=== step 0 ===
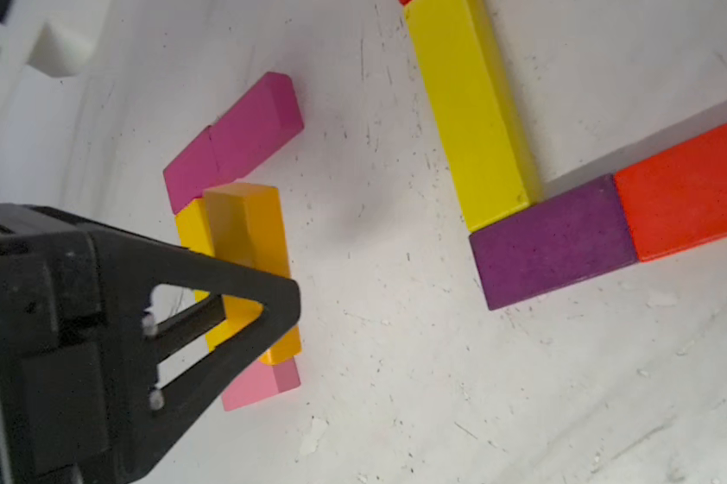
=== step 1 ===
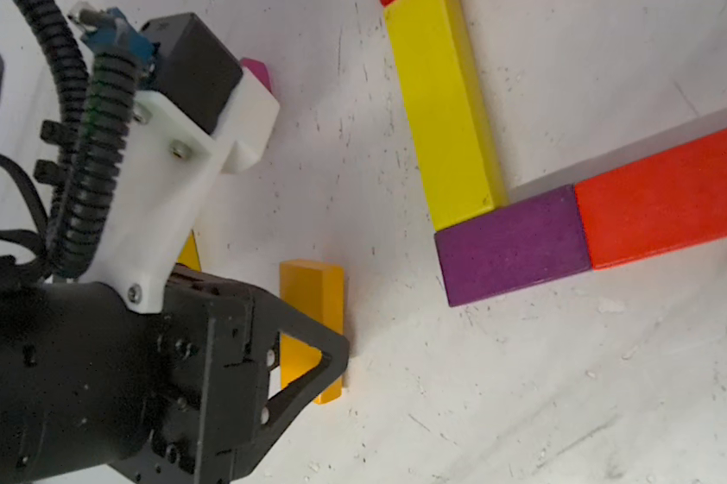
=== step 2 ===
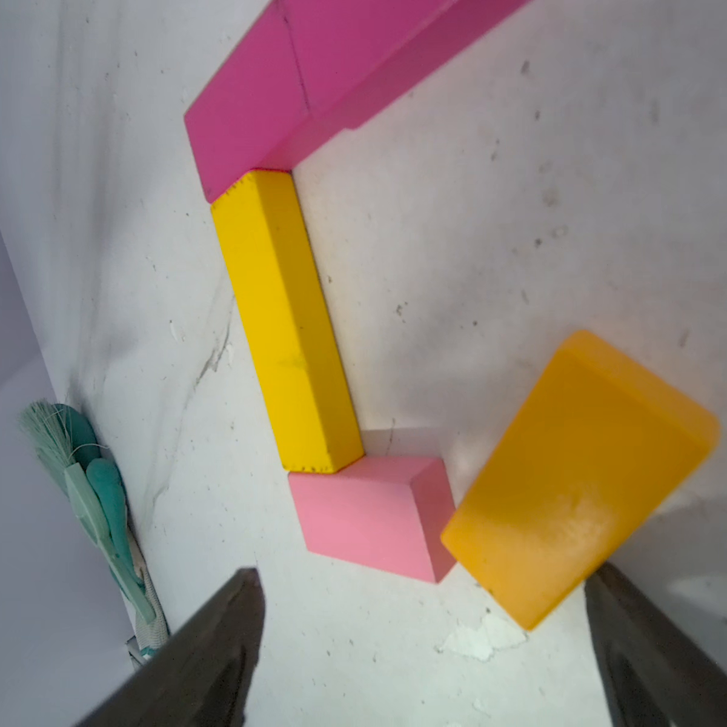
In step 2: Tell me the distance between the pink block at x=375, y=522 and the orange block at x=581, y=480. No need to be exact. about 3 inches
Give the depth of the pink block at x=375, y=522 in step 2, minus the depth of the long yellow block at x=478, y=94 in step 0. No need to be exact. -4 inches
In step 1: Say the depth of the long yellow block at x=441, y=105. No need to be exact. about 9 inches
